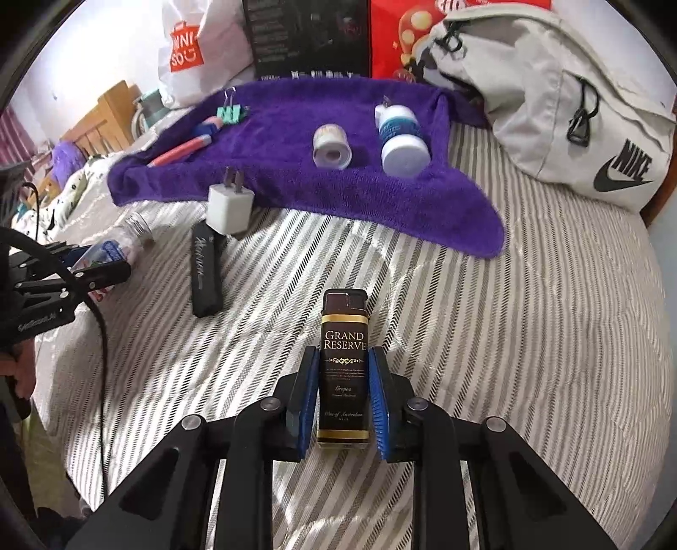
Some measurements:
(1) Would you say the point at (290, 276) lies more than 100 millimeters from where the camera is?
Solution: Yes
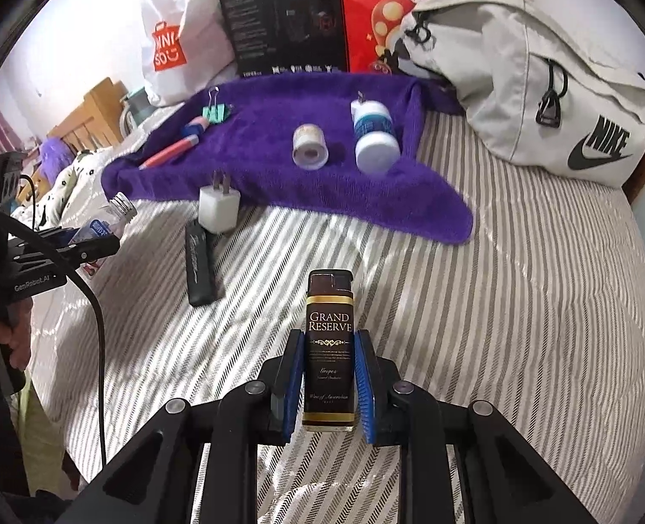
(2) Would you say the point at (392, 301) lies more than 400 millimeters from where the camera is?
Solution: No
